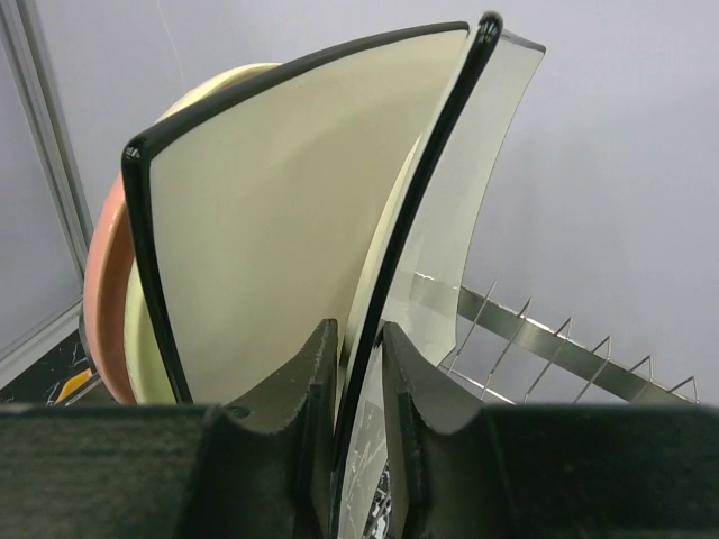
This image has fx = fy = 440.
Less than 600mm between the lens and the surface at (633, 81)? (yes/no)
Yes

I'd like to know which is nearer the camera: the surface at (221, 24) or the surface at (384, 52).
The surface at (384, 52)

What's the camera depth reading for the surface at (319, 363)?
102mm

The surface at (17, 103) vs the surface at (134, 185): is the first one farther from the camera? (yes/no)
Yes

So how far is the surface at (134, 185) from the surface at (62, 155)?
653mm

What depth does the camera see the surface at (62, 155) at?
601mm

